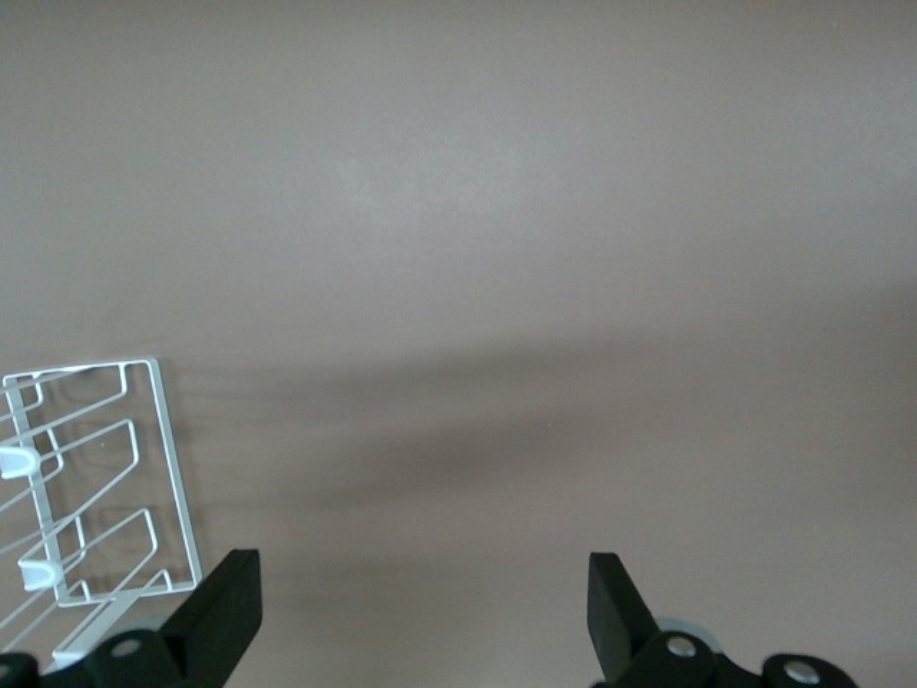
Question: What distance along the pointing axis separates the jaws from the rack at pixel (102, 489) in centimeters?
Answer: 30.7 centimeters

Question: The rack at pixel (102, 489) sideways from the fingers: how far in centimeters?
Answer: 30.3 centimeters left

